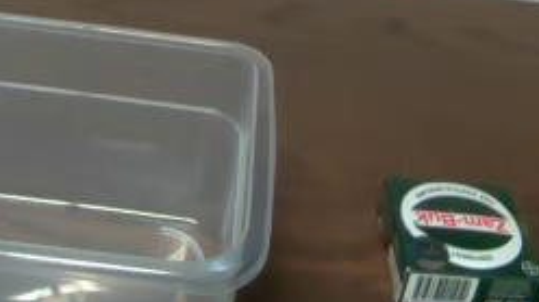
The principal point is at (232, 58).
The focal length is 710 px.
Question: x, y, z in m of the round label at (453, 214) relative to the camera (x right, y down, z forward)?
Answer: 0.103, 0.073, 0.330

